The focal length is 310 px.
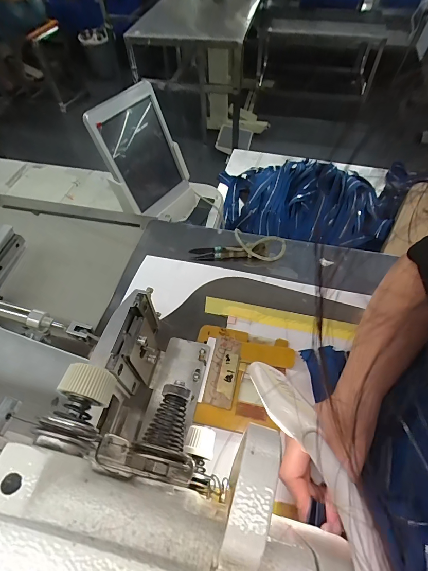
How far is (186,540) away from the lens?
0.278 feet

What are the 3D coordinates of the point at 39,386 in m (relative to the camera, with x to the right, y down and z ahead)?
(-0.150, 0.086, 0.268)

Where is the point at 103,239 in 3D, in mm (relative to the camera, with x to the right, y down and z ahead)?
(-177, -74, 499)

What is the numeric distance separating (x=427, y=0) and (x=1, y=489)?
183.0 cm

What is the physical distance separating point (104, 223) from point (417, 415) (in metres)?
0.51

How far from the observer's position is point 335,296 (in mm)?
421

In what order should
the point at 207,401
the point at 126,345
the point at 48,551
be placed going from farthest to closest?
the point at 207,401 > the point at 126,345 > the point at 48,551

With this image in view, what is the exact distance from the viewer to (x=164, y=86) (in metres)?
1.86

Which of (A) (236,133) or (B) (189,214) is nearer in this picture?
(B) (189,214)

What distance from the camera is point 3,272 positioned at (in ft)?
1.36

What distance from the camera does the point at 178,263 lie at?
0.46 meters

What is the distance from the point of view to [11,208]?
0.56 m

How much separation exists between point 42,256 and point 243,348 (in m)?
0.33

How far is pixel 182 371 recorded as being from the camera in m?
0.36

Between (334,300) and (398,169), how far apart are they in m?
0.79

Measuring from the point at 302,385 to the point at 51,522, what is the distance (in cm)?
31.2

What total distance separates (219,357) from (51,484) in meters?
0.28

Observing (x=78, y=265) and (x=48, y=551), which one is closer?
(x=48, y=551)

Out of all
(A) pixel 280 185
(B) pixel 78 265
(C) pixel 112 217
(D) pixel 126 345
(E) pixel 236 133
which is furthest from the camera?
(E) pixel 236 133

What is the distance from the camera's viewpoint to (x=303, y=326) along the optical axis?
1.303 feet

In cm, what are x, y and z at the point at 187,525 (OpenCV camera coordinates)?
(-0.8, 6.8, 8.9)

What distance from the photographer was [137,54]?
5.085 ft

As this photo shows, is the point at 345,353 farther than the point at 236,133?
No
